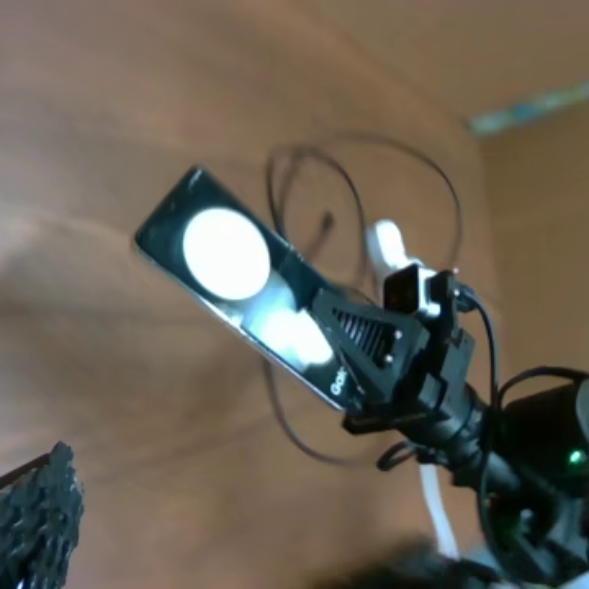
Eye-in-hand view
| the phone at (203,238) separation from fingertips | 23 centimetres |
